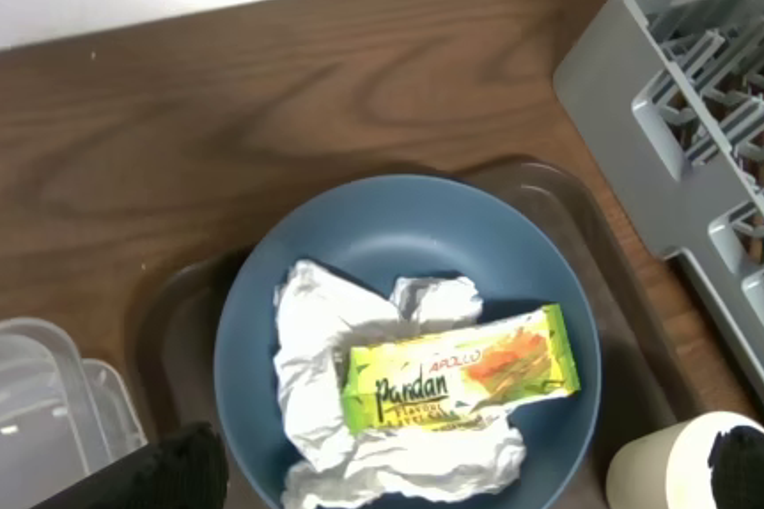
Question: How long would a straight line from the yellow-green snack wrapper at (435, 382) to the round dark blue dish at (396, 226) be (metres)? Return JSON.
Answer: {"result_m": 0.095}

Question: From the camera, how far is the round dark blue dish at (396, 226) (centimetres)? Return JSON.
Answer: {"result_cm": 34.6}

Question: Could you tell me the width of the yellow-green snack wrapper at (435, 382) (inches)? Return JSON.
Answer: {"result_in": 2.0}

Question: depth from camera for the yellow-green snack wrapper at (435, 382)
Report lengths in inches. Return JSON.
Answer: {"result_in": 12.5}

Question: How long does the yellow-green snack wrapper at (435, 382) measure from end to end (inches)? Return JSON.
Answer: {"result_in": 5.1}

